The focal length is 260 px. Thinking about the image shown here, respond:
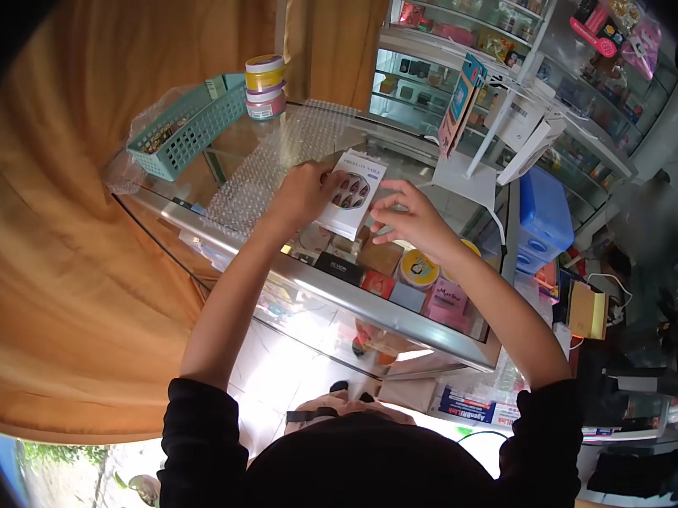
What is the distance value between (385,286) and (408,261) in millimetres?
72

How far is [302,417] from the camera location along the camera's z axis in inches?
16.12

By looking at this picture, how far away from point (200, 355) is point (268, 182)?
276 mm

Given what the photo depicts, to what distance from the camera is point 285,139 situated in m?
0.448

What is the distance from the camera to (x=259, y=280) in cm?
27.3

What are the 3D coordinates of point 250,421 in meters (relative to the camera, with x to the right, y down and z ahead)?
(-0.470, 0.847, 1.076)

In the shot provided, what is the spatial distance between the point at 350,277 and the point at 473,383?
322 mm

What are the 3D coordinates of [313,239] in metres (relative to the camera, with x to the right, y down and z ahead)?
(-0.056, -0.032, 0.577)

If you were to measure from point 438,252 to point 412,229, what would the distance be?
39mm

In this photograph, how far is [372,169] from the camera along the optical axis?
0.365 metres

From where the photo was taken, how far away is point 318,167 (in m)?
0.325

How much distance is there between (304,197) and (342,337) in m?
1.111

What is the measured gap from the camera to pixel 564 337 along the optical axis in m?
0.442

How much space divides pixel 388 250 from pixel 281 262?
269 mm

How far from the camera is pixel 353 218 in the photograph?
338mm

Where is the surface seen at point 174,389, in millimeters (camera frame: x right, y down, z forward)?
(-186, 146, 218)

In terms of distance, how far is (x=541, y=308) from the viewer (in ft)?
1.546

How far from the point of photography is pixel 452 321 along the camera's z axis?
418 mm
